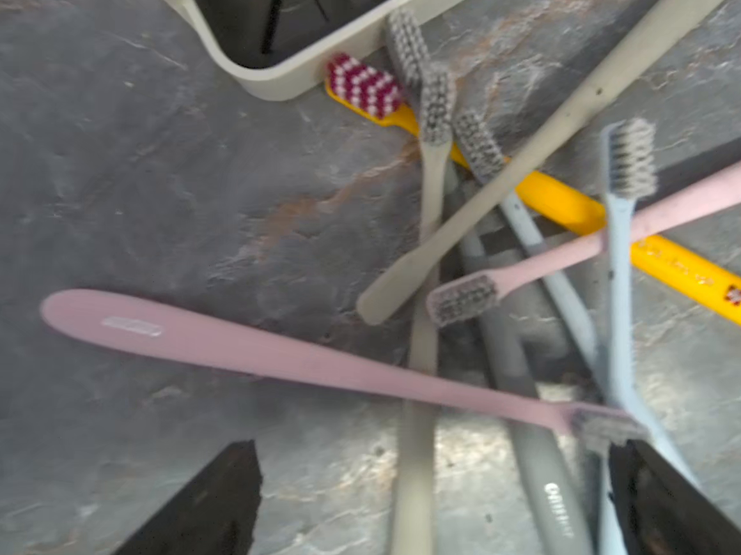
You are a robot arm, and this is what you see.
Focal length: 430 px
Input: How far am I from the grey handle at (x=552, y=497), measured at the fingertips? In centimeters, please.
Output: 7.1 centimeters
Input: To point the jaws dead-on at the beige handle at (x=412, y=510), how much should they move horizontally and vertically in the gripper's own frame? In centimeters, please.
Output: Left by 0.5 centimeters / down by 5.4 centimeters
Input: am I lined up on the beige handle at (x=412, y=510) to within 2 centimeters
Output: No
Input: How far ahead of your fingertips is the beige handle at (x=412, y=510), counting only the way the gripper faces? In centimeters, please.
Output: 2.4 centimeters
